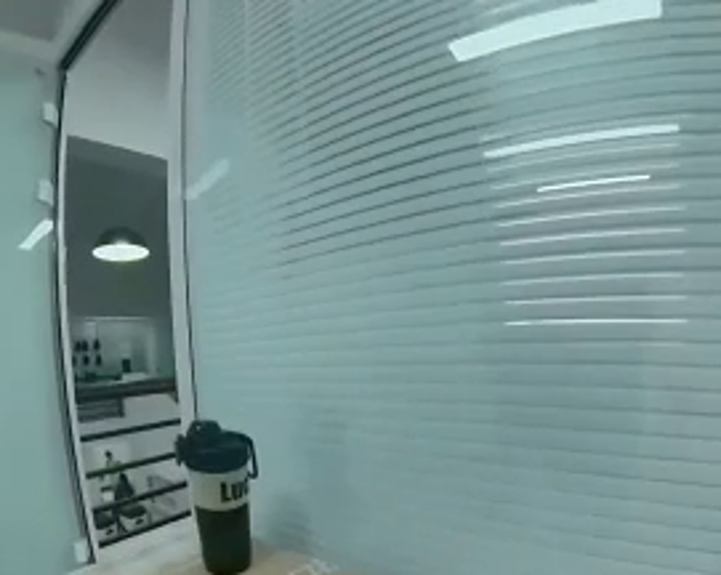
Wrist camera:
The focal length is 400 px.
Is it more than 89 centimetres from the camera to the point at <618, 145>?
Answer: No.
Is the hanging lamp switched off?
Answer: No, the hanging lamp is lit.
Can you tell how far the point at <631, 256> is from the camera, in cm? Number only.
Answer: 36.3
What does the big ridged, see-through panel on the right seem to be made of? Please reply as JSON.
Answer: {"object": "ridged panel", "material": "glass"}
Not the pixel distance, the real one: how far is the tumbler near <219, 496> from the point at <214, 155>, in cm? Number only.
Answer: 56.6
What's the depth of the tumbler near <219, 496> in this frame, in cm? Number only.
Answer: 42.9
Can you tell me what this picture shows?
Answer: A lidded drink tumbler stands on a light surface in front of a striped, glassy panel, with a lit hanging lamp and dark railings visible through a narrow opening on the left.
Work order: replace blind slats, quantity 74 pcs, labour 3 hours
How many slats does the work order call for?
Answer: 74 pcs
